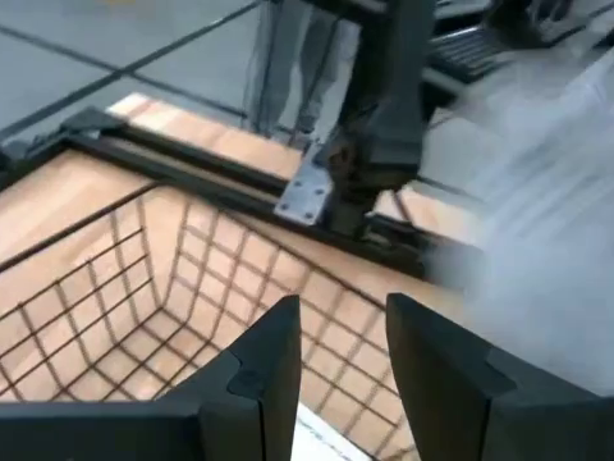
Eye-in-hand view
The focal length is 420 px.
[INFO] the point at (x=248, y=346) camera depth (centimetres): 8
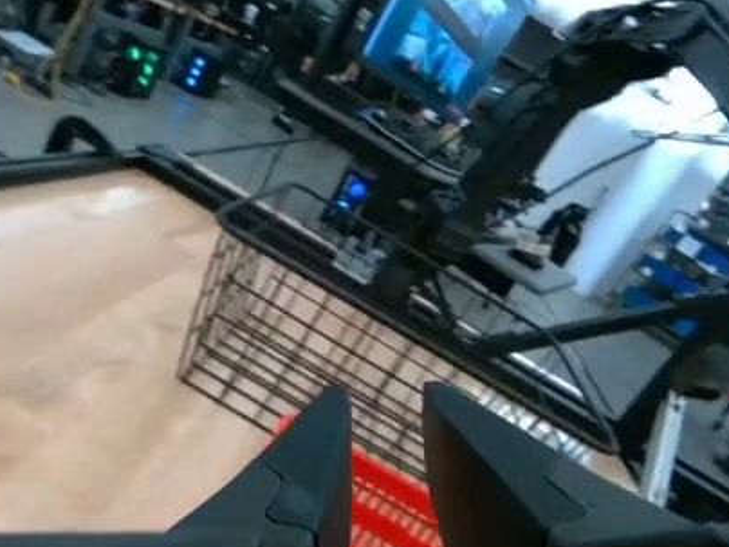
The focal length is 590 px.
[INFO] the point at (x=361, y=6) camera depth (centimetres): 138
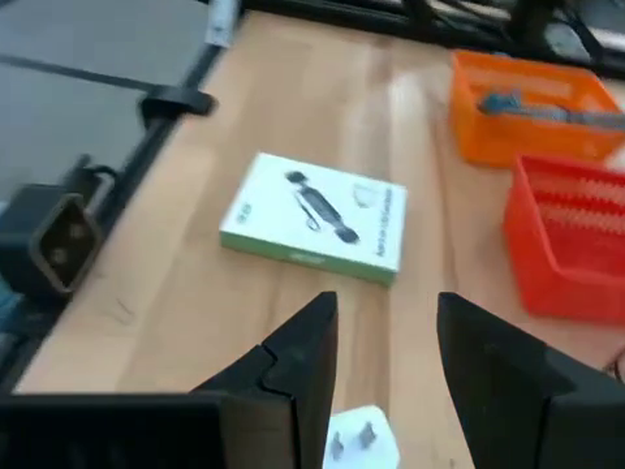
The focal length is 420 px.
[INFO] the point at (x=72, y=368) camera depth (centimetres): 22
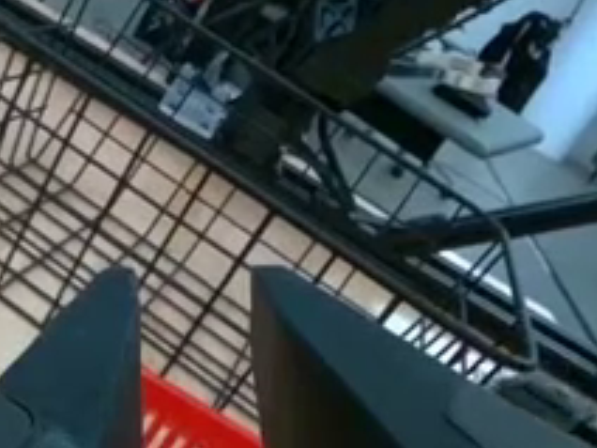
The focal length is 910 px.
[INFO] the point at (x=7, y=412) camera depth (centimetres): 7
